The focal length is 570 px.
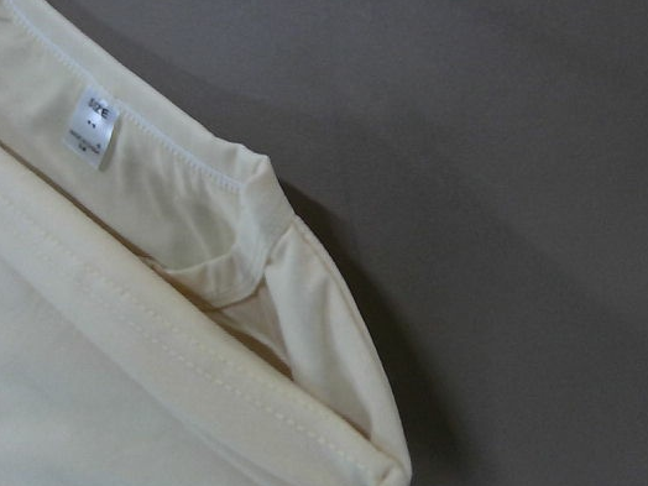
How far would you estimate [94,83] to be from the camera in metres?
0.22

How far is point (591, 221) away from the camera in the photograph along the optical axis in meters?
0.18

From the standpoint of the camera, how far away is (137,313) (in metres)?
0.20

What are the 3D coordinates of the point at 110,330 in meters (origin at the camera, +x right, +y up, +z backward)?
(-0.074, -0.030, -0.200)

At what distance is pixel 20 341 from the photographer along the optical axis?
0.24 metres

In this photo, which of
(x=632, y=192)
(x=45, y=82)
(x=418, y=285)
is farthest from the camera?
(x=45, y=82)

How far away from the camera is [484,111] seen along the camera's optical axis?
0.18 metres

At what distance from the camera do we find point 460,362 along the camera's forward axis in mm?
198

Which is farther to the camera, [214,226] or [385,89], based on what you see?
[214,226]

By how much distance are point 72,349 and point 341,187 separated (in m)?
0.13

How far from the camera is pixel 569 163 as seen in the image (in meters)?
0.18

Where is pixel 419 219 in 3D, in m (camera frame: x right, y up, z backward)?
(0.033, 0.008, -0.195)

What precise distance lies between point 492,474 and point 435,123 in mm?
122

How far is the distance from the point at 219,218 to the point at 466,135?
94 millimetres

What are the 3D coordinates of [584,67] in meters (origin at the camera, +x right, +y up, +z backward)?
(0.081, 0.055, -0.175)

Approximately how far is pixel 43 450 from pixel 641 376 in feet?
0.72

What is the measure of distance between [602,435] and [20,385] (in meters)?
0.22

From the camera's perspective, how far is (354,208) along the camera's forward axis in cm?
20.1

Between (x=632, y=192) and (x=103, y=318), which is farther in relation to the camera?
(x=103, y=318)

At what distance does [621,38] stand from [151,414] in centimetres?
20.3

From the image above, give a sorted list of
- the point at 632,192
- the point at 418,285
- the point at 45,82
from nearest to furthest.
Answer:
the point at 632,192 → the point at 418,285 → the point at 45,82

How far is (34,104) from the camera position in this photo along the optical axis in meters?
0.23

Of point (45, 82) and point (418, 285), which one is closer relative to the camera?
point (418, 285)
